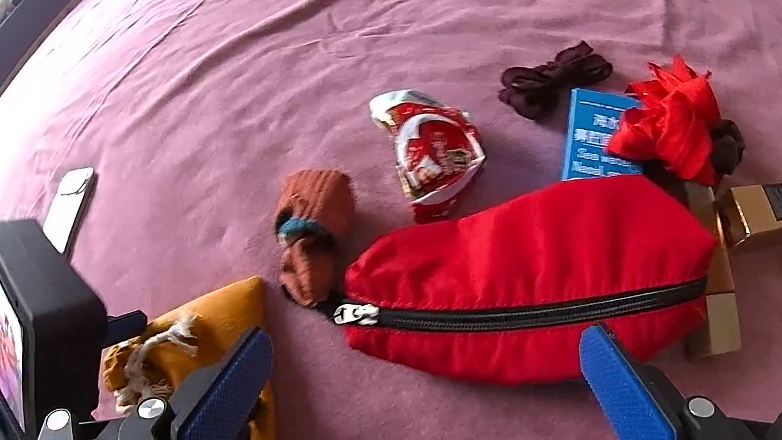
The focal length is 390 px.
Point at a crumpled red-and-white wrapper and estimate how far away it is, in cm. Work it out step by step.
Location: (432, 151)
Endpoints: (395, 163), (475, 128)
Size in pixels = sqrt((475 - 395)^2 + (163 - 128)^2) = 87 px
Real size ≈ 5.6 cm
Distance = focal length * real size / size in pixels = 390 * 5.6 / 87 = 25.1 cm
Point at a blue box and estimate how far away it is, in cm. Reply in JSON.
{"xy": [594, 140], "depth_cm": 20.4}
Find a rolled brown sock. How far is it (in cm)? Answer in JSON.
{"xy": [312, 230], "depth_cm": 20.6}
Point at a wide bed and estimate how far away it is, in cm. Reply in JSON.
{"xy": [365, 5], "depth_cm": 36.7}
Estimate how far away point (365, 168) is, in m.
0.264
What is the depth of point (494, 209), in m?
0.203
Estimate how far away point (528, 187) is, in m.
0.245
